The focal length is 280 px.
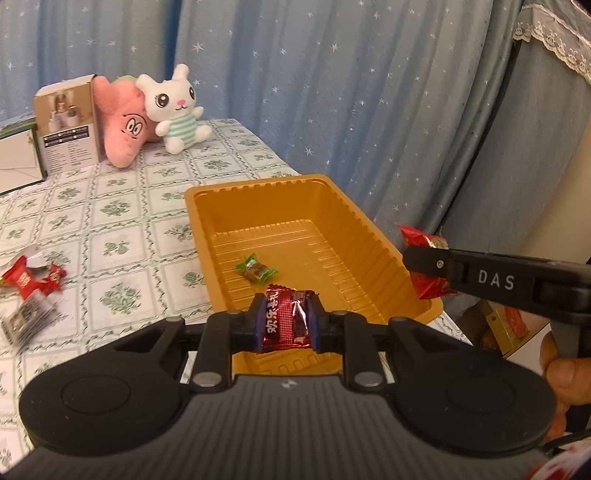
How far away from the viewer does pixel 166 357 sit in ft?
0.23

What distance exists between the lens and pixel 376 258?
1.047 feet

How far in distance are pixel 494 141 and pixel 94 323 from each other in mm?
1243

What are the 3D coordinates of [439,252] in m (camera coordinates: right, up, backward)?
(0.092, -0.011, -0.150)

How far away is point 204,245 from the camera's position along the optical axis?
10.51 inches

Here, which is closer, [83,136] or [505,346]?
[83,136]

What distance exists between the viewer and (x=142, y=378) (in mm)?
55

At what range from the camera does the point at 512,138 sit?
0.70m

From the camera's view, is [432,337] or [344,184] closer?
[432,337]

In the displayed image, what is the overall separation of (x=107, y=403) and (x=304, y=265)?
1.040 ft

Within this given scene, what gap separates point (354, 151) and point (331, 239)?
2.359 feet

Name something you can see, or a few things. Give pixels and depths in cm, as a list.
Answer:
- orange plastic tray [259,192]: 37.3 cm
- printed carton [68,126]: 38.5 cm
- pink plush [124,126]: 45.7 cm
- white rabbit plush [176,107]: 47.5 cm
- dark red snack packet [287,320]: 13.5 cm
- green wrapped candy [256,268]: 31.7 cm

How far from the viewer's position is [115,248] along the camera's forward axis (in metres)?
0.32

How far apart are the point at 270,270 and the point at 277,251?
49 millimetres

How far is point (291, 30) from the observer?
645 millimetres

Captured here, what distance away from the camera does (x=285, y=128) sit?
0.87 metres

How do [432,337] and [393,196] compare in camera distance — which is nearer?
[432,337]

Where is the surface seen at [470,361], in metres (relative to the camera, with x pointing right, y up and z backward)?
(0.051, -0.035, -0.058)
